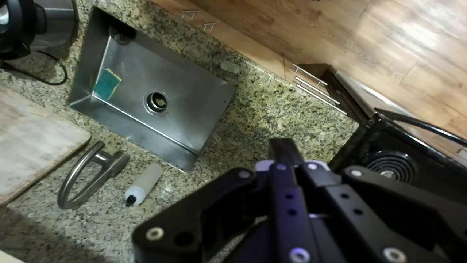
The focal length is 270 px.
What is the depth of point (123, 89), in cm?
107.8
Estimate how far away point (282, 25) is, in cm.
153.7
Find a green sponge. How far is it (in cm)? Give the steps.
Pixel: (109, 80)
Edge pixels: (98, 79), (114, 90)
Apparent size = √((114 − 98)² + (90 − 79)²) = 19 px
Physical size ≈ 7.5 cm
Depth = focal length × physical size ÷ apparent size = 270 × 7.5 ÷ 19 = 106.6 cm
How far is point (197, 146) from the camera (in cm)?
111.8
